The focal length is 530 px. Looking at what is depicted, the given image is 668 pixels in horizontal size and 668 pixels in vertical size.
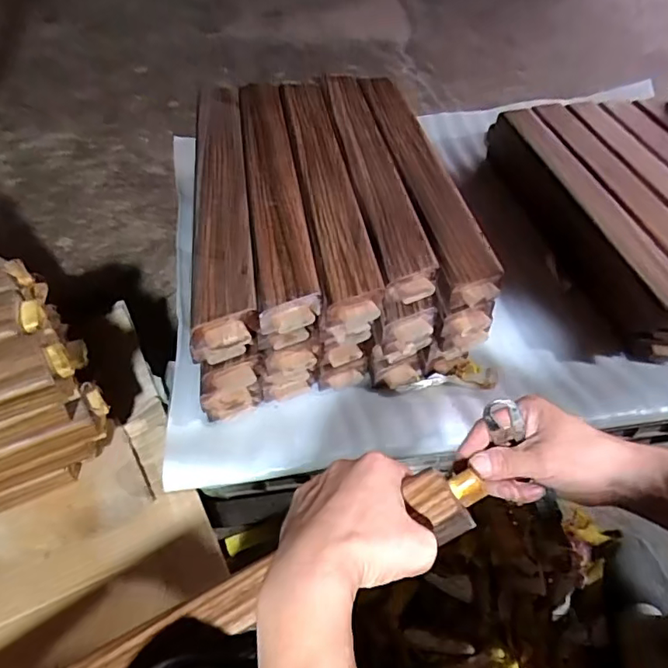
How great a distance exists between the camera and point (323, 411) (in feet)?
2.46

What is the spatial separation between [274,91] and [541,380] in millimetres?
755

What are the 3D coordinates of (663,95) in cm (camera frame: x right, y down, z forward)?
(82.8, -60.0, 133.7)

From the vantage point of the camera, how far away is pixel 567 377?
85.3 centimetres

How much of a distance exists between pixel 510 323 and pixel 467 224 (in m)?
0.18

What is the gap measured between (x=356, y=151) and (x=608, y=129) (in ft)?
2.13

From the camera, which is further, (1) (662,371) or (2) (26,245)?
(2) (26,245)

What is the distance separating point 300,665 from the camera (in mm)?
269

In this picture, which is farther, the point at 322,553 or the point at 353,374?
the point at 353,374

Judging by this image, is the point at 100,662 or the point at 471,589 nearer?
the point at 100,662

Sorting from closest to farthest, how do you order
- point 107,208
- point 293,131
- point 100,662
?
1. point 100,662
2. point 293,131
3. point 107,208

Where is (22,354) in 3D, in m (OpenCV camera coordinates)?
(-0.342, 0.023, 0.583)

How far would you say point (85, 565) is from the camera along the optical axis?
2.058 feet

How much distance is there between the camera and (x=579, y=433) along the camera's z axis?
0.41 metres

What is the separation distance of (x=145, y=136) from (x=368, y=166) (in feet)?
3.86

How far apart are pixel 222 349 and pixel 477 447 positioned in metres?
0.34

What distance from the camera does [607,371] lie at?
854 mm

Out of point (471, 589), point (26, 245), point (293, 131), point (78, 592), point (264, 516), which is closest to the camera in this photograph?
point (78, 592)

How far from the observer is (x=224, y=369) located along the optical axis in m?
0.69

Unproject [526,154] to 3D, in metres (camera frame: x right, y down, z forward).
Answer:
(0.403, -0.375, 1.116)

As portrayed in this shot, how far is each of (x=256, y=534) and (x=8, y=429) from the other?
0.39 m

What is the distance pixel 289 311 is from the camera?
65.5 cm

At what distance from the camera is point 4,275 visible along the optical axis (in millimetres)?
687
